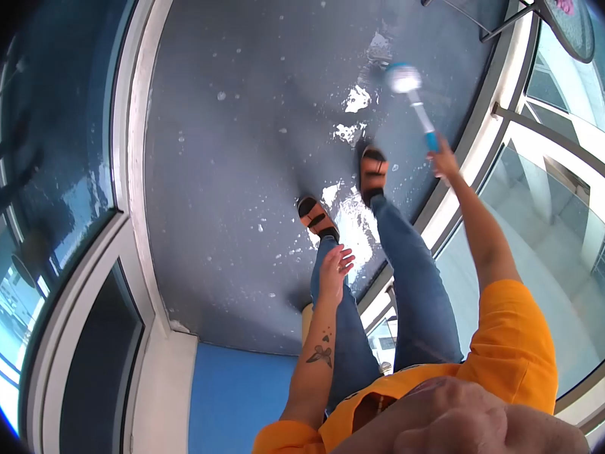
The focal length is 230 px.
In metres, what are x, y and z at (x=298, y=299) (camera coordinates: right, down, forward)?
(-0.026, 0.401, 1.257)

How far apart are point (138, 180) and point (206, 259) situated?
48.8cm

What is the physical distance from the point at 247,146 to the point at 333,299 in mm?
563

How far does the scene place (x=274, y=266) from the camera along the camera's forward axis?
1.078 metres

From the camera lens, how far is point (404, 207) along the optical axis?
3.005 ft

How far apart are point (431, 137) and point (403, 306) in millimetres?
417

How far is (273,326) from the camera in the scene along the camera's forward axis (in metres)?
1.401

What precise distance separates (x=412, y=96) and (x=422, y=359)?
2.185 feet

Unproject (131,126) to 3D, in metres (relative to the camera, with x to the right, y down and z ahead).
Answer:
(-0.561, -0.331, 0.554)

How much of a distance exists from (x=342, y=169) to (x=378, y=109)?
0.257m

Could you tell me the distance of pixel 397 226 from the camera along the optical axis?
1.852 feet

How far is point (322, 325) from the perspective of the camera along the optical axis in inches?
17.07

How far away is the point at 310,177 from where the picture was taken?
2.722 ft

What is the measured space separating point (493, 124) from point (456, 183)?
53.2cm

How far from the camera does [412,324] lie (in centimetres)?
41.9

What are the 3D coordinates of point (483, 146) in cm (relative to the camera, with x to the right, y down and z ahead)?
(65.8, -30.2, 62.0)

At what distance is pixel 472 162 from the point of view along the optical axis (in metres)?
0.665

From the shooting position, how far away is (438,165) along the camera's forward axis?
45.2 centimetres
